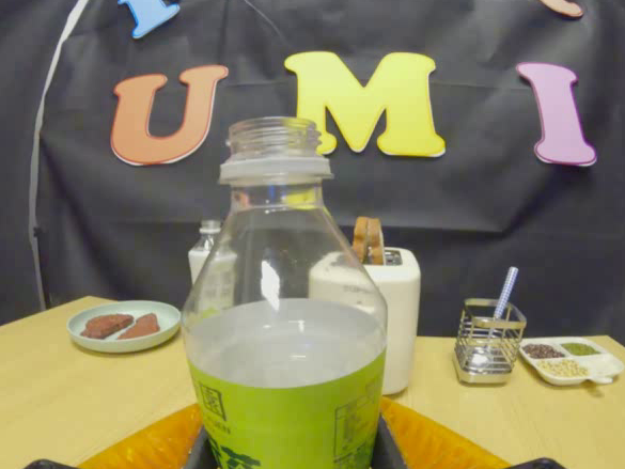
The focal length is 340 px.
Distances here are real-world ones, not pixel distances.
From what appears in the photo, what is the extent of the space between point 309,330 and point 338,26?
800mm

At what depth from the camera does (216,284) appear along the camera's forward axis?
101 millimetres

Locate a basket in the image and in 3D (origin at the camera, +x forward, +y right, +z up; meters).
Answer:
(489, 341), at (0.360, 0.218, -0.143)

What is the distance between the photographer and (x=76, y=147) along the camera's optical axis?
28.41 inches

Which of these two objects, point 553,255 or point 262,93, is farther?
point 262,93

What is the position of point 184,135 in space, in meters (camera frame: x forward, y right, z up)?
(0.700, -0.280, 0.260)

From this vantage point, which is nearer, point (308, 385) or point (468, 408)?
point (308, 385)

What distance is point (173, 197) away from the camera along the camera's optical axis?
69.8cm

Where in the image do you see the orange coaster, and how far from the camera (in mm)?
(450,452), 89 mm

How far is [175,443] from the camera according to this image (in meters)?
0.096

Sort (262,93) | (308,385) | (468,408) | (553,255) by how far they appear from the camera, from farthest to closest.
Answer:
(262,93)
(553,255)
(468,408)
(308,385)

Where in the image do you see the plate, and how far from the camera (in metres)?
[125, 325], 0.527 metres

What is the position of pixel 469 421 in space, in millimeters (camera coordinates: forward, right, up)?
(282, 170, -220)

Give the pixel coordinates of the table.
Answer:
[0,397]

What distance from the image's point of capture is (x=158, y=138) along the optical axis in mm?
709

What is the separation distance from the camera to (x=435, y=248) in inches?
24.38

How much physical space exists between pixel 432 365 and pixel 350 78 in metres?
0.628

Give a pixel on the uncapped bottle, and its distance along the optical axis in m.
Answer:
(285, 388), 0.087 m

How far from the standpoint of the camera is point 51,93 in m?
0.721

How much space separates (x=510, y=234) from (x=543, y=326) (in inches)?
9.26

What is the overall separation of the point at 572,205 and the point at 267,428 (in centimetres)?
73.0

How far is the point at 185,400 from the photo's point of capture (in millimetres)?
329
